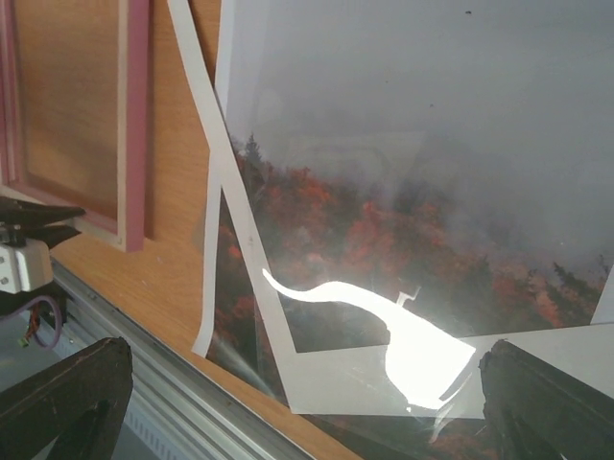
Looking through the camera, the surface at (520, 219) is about 7.8in away.
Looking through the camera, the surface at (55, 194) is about 20.6in away.
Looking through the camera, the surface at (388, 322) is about 9.9in away.
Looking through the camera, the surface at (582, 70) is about 6.8in away.
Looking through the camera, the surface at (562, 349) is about 7.7in away.
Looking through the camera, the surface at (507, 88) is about 7.5in away.
